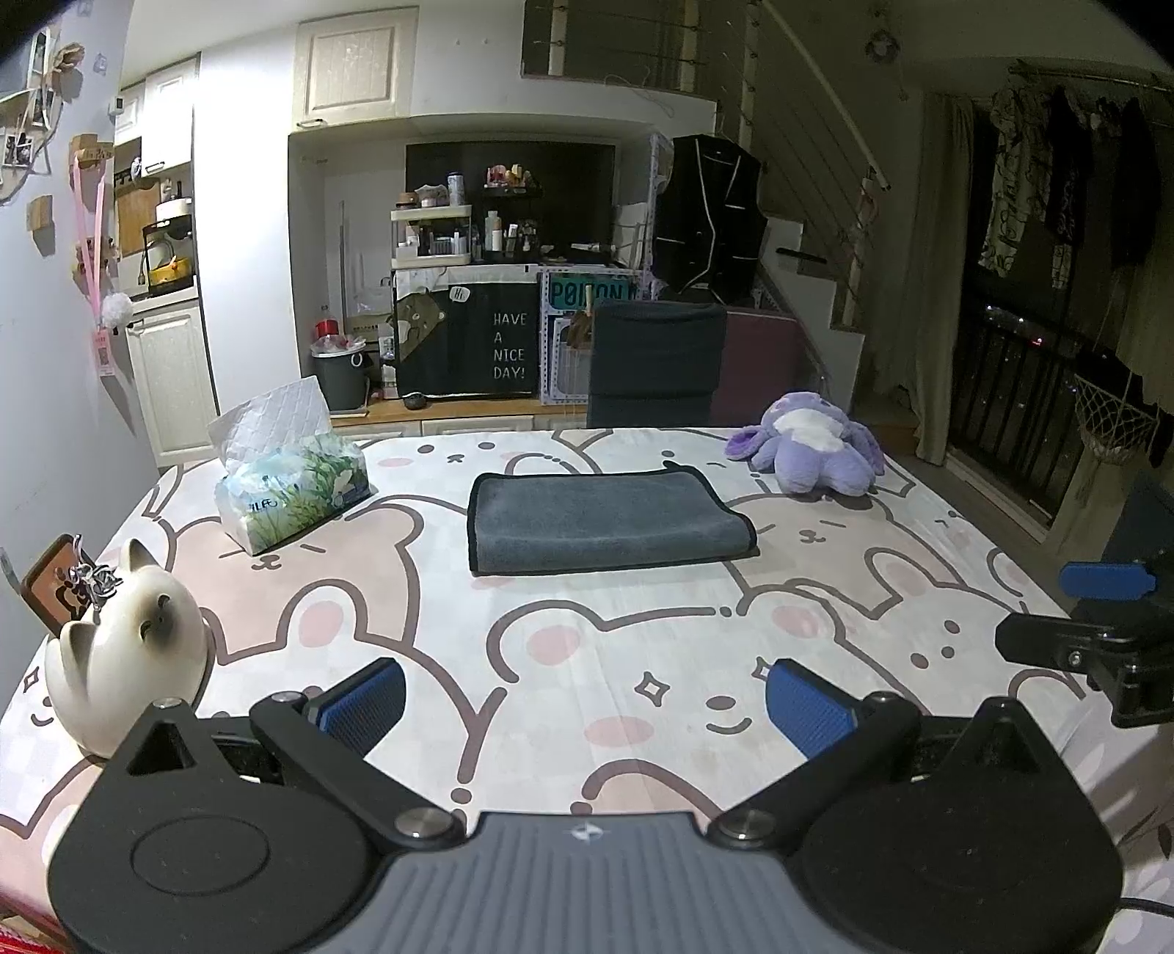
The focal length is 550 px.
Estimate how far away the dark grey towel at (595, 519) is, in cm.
60.9
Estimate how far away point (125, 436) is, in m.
0.892
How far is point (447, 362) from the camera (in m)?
2.226
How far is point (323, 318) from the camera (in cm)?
220.5
